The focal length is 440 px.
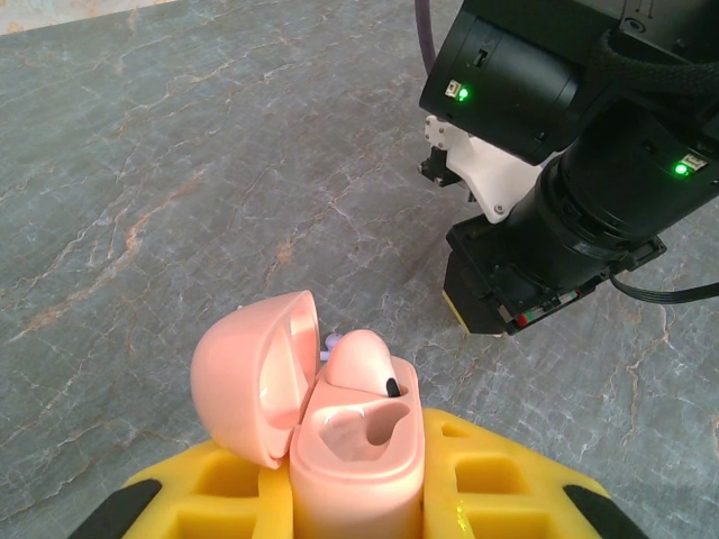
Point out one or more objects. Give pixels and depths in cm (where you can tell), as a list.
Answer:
- free socket (380, 425): 7.5 cm
- open charging case (360, 455)

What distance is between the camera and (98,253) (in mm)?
320

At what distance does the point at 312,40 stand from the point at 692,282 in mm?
440

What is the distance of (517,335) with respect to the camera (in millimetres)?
333

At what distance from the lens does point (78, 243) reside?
1.054ft

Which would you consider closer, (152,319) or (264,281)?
(152,319)

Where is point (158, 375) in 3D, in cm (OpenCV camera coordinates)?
(-12.6, 6.8, 28.3)

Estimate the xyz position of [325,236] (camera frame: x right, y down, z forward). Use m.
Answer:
(-0.023, -0.027, 0.354)

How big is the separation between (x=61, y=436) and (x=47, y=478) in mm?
23

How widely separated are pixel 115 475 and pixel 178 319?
100mm

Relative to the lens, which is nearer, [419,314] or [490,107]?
[490,107]

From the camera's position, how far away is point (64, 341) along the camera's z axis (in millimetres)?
286

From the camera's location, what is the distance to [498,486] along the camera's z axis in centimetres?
6.9

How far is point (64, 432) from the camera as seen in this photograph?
0.852 ft

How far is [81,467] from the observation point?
25.2cm

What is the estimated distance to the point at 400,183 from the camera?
1.291 ft

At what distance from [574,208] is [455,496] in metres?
0.171

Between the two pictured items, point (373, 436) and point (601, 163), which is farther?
point (601, 163)
